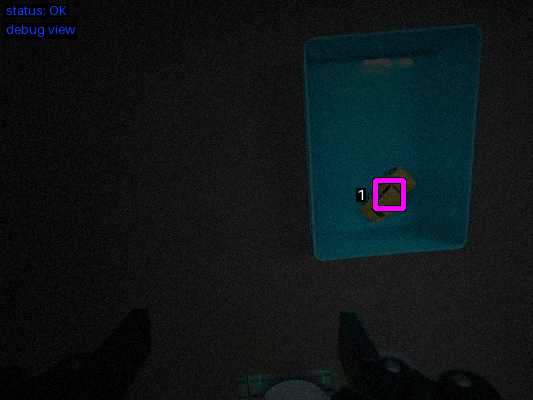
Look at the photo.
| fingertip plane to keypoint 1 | 0.380 m |
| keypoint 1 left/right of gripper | right |
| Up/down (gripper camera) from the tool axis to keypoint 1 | up |
